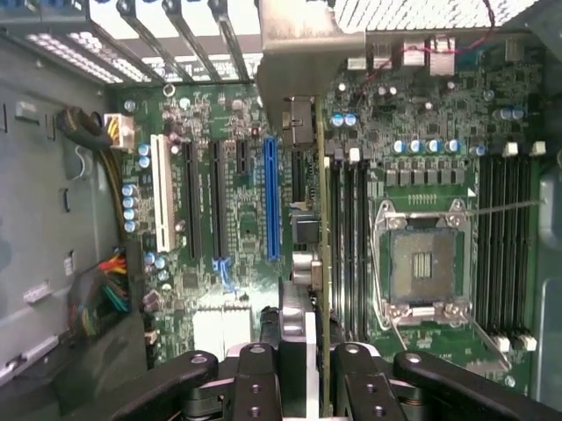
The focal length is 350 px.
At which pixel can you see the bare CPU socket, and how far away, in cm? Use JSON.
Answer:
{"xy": [425, 264], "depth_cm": 26.9}

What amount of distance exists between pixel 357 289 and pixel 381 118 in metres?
0.13

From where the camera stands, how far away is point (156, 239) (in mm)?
265

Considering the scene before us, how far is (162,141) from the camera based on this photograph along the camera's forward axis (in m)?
0.25

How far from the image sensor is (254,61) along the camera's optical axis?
0.22 meters

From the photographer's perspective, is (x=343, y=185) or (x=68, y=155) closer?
(x=68, y=155)

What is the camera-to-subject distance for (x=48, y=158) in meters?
0.20

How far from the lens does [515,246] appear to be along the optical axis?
0.875 feet

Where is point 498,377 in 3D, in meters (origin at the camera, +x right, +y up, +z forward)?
(0.177, -0.133, 0.277)

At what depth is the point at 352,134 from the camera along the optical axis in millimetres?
261

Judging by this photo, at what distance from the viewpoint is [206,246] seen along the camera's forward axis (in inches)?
10.59

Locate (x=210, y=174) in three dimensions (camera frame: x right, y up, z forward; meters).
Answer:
(-0.053, 0.030, 0.263)

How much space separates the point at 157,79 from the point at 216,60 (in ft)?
0.19

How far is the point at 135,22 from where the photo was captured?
0.16 metres

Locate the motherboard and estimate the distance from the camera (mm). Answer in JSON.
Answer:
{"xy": [421, 132], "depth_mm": 260}

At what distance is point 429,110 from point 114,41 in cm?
21.4

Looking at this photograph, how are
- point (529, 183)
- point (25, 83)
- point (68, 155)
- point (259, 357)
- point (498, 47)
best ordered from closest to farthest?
point (259, 357)
point (25, 83)
point (68, 155)
point (498, 47)
point (529, 183)

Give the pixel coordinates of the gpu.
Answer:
(304,231)

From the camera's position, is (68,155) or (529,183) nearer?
(68,155)

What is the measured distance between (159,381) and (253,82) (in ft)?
0.73
